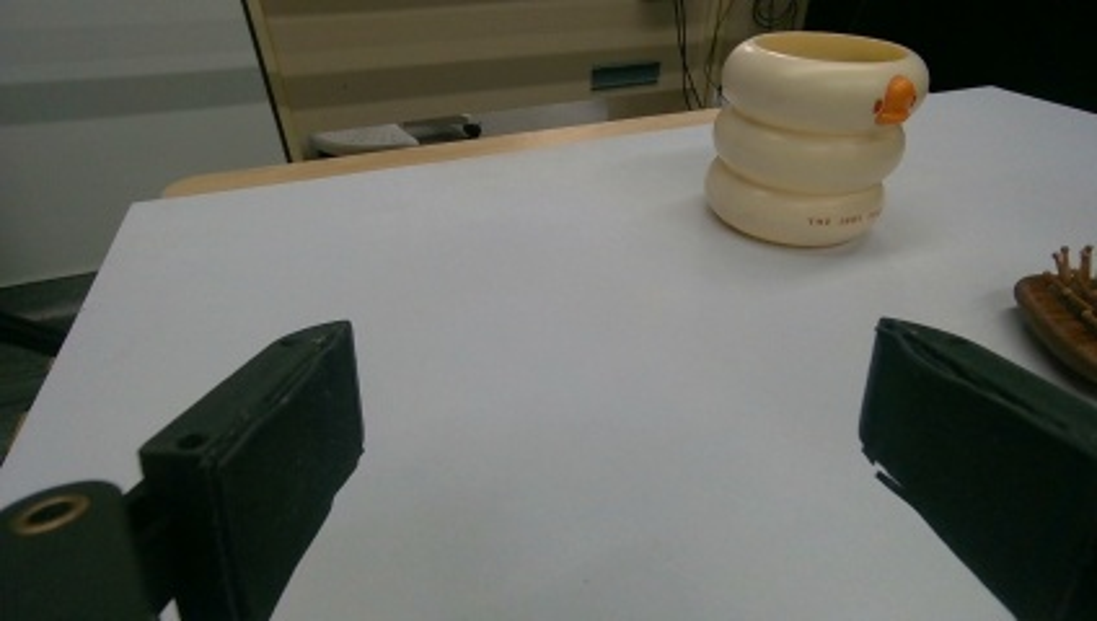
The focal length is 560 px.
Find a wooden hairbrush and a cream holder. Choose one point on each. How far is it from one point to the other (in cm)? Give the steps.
Wooden hairbrush: pixel (1056, 296), depth ~ 25.3 cm
Cream holder: pixel (824, 89), depth ~ 26.9 cm
Offset in the image plane ~ 14.0 cm
Depth offset = 26.9 - 25.3 = 1.6 cm
Straight-line distance = sqrt(offset in the image plane**2 + depth offset**2) = sqrt(14.0**2 + 1.6**2) = 14.1 cm
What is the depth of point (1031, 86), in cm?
120.8
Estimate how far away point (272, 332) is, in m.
0.260
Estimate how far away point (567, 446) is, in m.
0.207
